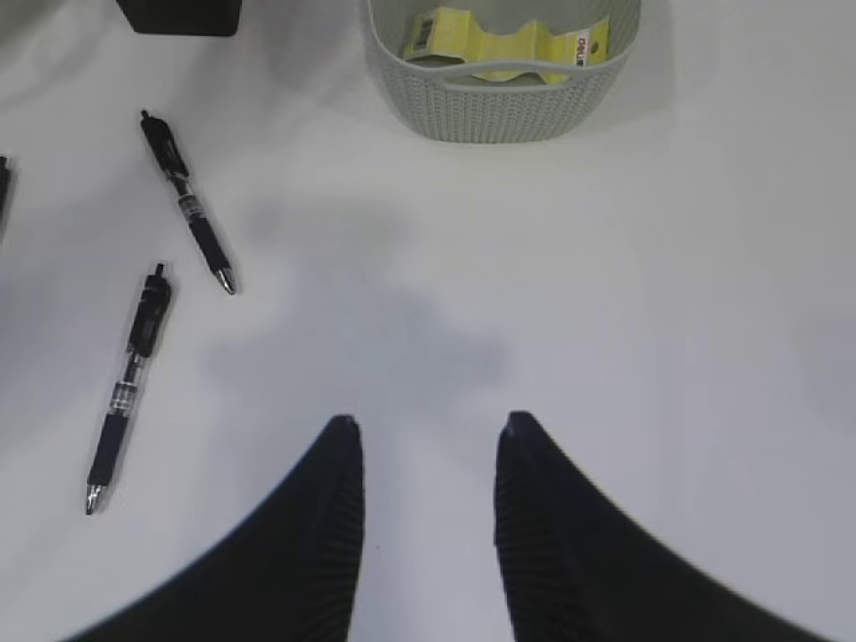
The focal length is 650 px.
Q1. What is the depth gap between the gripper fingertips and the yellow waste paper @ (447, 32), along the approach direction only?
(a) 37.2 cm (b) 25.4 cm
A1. (a)

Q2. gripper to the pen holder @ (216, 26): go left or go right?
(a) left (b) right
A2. (a)

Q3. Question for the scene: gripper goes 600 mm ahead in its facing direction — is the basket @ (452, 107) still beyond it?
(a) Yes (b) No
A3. (b)

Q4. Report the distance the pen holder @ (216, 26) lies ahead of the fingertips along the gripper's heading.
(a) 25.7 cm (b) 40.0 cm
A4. (b)

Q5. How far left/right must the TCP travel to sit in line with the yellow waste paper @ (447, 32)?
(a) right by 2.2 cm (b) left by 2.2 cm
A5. (a)

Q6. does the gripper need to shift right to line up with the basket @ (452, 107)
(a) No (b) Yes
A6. (b)

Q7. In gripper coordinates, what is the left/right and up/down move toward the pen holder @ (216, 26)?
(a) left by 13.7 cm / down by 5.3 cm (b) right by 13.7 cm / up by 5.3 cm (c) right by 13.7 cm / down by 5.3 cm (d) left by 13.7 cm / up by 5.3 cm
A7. (d)

